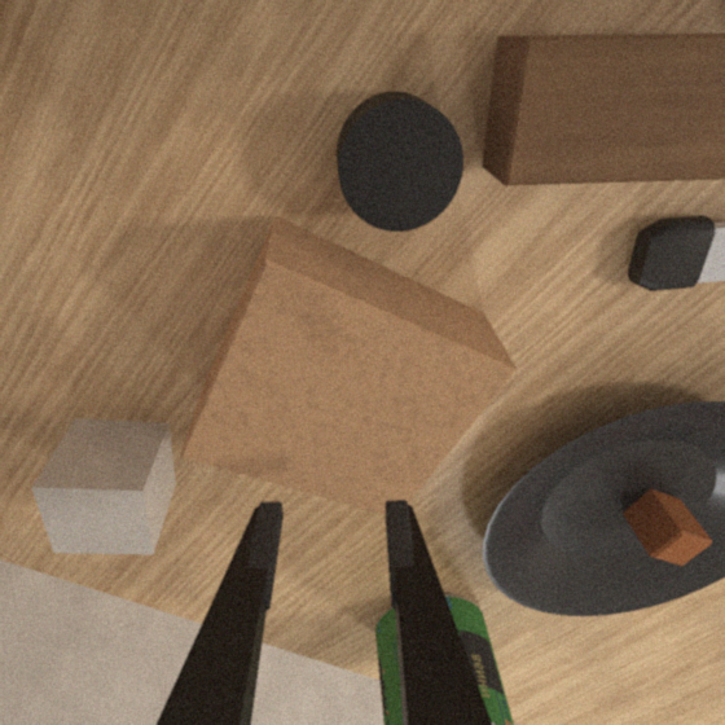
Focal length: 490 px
Operator: From the camera's point of view, how much farther is the block located at [108, 487] than the box located at [343, 376]? Tell me briefly.
Robot: 23 millimeters.
Operator: From the camera's point of view, how much farther is the plate located at [585, 528] than the cap located at [398, 161]? Tell me briefly.
Robot: 124 millimeters.
Operator: From the camera's point of view, how much farther is the spot at [568, 194] than the spot at [713, 121]? Tell me briefly.
Robot: 33 millimeters.
Operator: From the camera's point of view, how much farther is the spot at [294, 659] than the spot at [517, 291]? Tell me briefly.
Robot: 486 millimeters.
